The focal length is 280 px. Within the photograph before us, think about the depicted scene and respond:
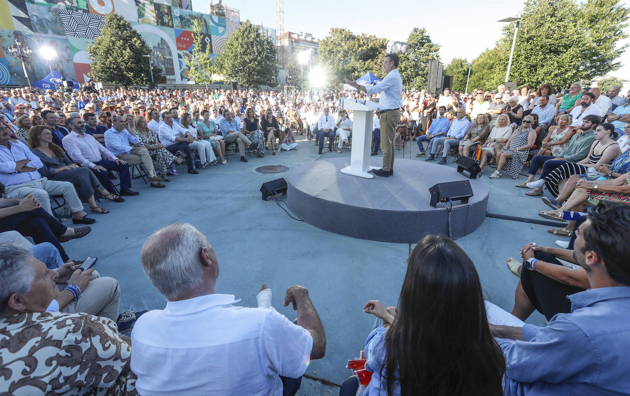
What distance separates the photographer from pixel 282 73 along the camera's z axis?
5156 centimetres

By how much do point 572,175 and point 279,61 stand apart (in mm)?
65605

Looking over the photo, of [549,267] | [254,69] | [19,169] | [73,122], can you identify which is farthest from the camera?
[254,69]

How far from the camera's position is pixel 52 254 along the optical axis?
2.44m

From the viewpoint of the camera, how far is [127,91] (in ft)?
84.3

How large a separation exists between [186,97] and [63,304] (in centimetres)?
2198

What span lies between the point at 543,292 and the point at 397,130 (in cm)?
805

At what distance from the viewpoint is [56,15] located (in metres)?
29.8

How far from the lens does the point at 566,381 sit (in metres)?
1.06

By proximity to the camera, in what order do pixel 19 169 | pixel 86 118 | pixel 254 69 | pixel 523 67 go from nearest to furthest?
pixel 19 169 → pixel 86 118 → pixel 523 67 → pixel 254 69

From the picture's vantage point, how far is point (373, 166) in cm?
552

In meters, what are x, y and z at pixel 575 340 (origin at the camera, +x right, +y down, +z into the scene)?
(0.92, 0.50, 0.99)

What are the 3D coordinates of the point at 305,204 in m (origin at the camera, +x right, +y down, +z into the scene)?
(-0.14, 0.09, 4.11)

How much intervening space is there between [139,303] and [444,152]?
23.9 feet

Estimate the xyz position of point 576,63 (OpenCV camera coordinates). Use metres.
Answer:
(14.82, -7.61, 15.92)

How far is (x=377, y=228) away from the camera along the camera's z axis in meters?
3.53

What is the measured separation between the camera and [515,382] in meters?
1.21

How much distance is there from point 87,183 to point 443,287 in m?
5.20

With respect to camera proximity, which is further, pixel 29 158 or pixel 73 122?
pixel 73 122

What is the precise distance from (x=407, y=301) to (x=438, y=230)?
282 cm

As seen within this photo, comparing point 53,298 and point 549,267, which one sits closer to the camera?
point 53,298

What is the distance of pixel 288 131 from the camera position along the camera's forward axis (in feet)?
33.5
